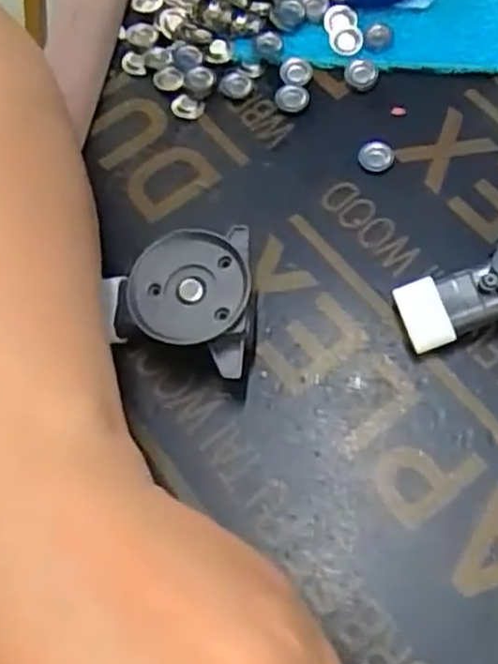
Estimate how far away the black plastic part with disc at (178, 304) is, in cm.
26.7
